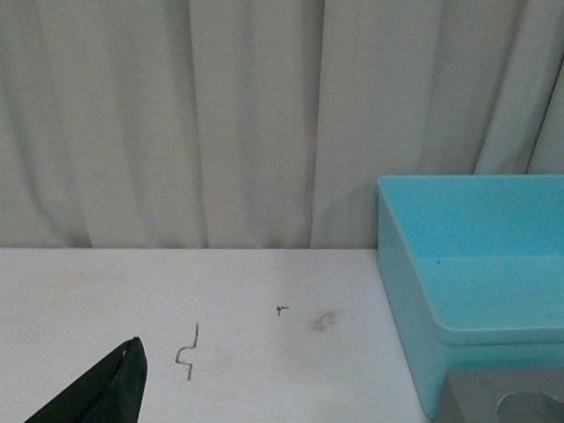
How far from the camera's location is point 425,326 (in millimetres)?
367

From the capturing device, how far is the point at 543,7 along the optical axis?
0.448 metres

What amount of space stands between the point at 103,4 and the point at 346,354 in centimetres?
36.6

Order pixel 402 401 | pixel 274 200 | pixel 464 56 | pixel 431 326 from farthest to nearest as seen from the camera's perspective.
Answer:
1. pixel 274 200
2. pixel 464 56
3. pixel 402 401
4. pixel 431 326

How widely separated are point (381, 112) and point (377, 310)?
194 mm

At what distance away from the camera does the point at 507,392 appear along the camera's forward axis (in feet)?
1.019

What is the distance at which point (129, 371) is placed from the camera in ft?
0.299

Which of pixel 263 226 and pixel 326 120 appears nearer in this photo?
pixel 326 120

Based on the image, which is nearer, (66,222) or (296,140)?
(296,140)

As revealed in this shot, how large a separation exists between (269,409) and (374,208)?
257mm

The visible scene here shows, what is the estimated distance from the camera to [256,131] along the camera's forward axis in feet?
1.711

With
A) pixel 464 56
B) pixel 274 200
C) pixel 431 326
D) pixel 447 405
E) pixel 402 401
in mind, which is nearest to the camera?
pixel 447 405

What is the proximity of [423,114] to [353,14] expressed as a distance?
4.88 inches

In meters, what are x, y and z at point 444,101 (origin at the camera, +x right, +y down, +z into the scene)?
(0.161, -0.109, 0.514)

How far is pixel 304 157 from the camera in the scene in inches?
21.23

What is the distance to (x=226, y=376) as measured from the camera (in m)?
0.433

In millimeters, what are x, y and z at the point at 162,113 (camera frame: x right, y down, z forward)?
(-116, -95, 513)

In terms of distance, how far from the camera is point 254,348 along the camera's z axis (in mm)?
464

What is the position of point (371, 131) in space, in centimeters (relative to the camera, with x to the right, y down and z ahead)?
(8.9, -7.9, 51.4)

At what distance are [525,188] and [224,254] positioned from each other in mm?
337

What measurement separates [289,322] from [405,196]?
0.178 metres

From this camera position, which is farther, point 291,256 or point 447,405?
point 291,256

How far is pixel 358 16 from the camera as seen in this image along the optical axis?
17.64 inches
